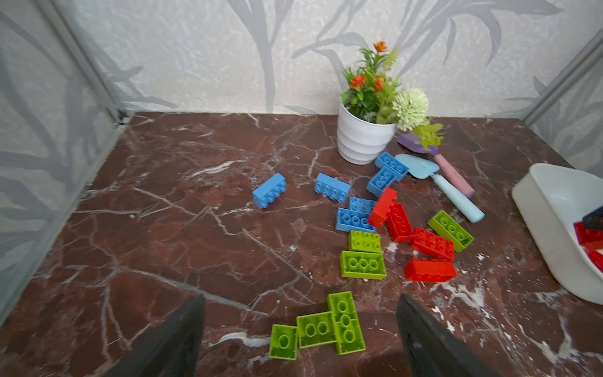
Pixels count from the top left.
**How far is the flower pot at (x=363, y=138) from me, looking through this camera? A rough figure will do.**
It's roughly 0.41 meters from the lens.

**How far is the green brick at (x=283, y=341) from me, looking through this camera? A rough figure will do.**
It's roughly 0.26 meters from the lens.

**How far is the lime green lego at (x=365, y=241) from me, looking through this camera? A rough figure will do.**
It's roughly 0.35 meters from the lens.

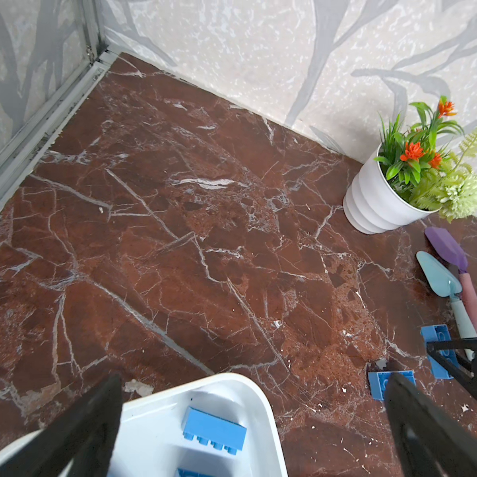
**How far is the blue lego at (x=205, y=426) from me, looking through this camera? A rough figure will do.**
It's roughly 0.27 meters from the lens.

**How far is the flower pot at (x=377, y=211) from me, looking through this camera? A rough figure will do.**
It's roughly 0.42 meters from the lens.

